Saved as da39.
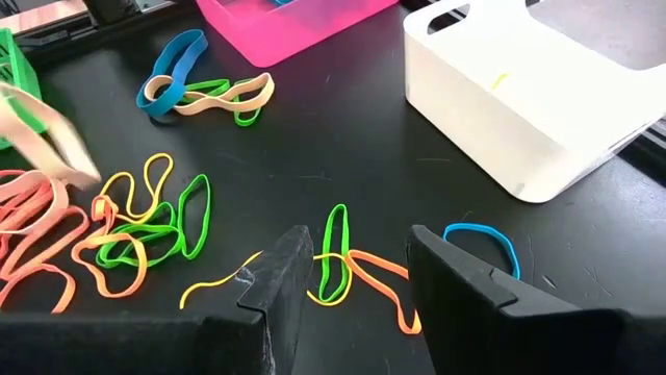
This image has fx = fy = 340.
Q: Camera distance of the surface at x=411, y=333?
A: 23.1 cm
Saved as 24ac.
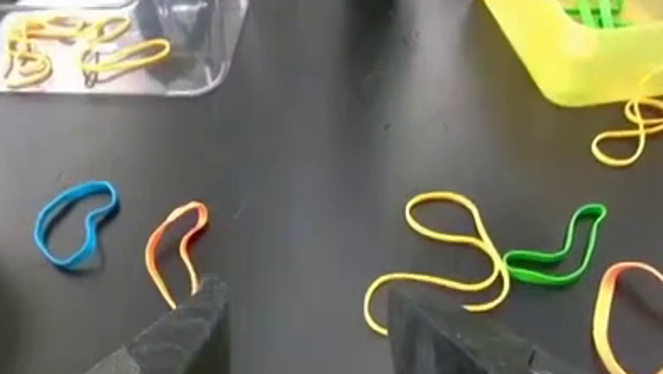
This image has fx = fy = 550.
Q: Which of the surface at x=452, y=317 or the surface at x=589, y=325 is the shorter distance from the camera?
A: the surface at x=452, y=317
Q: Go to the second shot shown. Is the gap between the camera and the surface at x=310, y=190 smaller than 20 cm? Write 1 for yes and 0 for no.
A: 0
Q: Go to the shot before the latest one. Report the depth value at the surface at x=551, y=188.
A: 25.9 cm
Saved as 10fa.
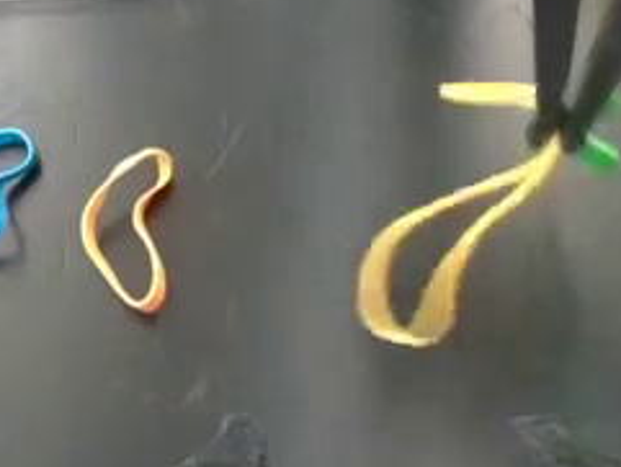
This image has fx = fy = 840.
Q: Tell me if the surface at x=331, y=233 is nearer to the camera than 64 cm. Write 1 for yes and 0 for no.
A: 1
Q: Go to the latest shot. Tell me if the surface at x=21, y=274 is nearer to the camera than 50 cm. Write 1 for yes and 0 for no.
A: 1
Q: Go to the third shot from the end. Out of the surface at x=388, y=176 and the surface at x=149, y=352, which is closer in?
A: the surface at x=149, y=352
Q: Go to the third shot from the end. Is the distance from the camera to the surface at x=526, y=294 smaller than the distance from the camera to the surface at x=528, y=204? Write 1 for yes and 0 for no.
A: 1
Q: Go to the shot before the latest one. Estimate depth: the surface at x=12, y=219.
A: 33.3 cm
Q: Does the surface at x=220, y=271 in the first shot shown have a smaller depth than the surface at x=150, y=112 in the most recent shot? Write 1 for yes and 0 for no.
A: 1
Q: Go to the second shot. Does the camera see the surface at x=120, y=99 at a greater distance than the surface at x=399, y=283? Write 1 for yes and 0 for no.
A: 1
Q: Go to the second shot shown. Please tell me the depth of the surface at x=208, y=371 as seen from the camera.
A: 7.8 cm
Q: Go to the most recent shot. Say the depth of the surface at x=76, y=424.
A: 28.8 cm
